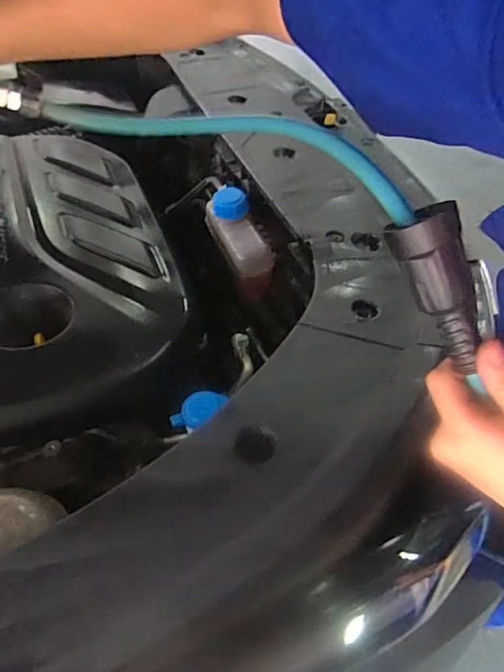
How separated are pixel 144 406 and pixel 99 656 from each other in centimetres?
42.6

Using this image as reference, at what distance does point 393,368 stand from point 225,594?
0.285 meters

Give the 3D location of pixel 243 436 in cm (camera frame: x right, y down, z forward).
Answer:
(-0.8, 9.3, 44.6)

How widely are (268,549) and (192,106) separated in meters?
0.958

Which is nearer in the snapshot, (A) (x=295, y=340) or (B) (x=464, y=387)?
(B) (x=464, y=387)

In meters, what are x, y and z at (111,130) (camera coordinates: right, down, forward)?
(-0.126, -0.185, 0.434)

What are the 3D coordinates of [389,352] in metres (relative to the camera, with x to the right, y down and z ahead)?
(0.153, 0.018, 0.534)

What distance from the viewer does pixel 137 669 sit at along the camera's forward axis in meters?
0.299

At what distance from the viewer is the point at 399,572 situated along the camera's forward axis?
355 mm

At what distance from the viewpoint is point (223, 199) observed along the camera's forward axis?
2.712 feet

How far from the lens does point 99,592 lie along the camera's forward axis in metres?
0.339

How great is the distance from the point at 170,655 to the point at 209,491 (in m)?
0.123

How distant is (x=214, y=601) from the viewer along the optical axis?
1.079 feet

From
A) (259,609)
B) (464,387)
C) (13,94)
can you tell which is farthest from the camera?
(13,94)

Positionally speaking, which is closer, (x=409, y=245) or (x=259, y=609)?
(x=409, y=245)

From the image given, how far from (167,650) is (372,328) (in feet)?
1.262

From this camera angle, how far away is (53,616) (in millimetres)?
329

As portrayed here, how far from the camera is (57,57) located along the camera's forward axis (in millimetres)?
381

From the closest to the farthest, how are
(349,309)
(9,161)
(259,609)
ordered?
(259,609), (349,309), (9,161)

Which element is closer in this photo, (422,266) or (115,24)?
(422,266)

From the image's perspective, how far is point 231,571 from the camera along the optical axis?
1.129 ft

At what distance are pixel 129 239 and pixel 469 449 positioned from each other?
2.204 feet

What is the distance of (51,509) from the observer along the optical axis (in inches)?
18.66
